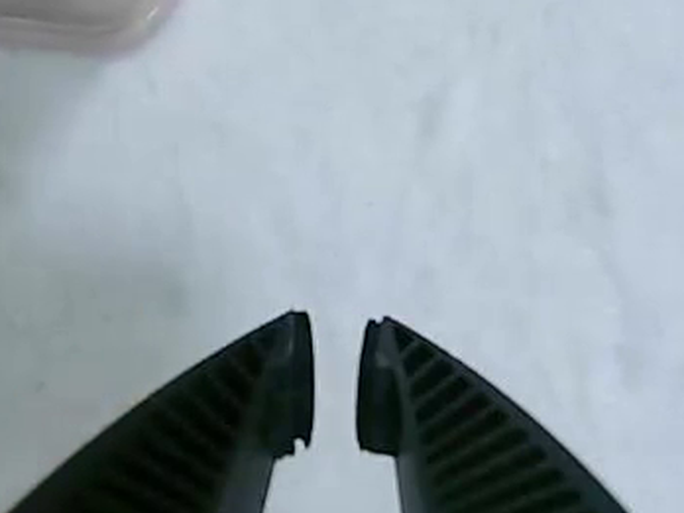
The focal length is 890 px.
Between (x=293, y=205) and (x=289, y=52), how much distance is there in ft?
0.111

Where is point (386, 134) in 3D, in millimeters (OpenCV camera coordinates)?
(10, -26, 192)

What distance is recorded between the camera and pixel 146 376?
18.9 centimetres

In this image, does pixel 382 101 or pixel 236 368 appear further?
pixel 382 101

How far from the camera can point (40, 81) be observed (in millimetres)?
194

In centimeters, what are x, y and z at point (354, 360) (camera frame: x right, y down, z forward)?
(0.3, 2.2, 18.9)

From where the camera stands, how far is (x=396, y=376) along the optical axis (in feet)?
0.402

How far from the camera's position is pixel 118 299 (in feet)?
0.625

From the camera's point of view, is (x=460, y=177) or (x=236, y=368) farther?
(x=460, y=177)

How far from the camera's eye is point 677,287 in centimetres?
18.9

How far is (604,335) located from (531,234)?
0.026m

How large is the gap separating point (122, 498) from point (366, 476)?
99 millimetres

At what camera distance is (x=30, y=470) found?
7.42 inches

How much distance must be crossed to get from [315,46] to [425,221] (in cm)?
4.5

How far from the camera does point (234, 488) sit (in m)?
0.102

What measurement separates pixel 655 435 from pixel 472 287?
0.048m

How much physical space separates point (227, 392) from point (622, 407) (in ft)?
0.341

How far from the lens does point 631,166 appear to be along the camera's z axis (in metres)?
0.190

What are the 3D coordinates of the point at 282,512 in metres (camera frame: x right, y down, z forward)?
(-0.012, 0.053, 0.187)

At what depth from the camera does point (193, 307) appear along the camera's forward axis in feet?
0.624
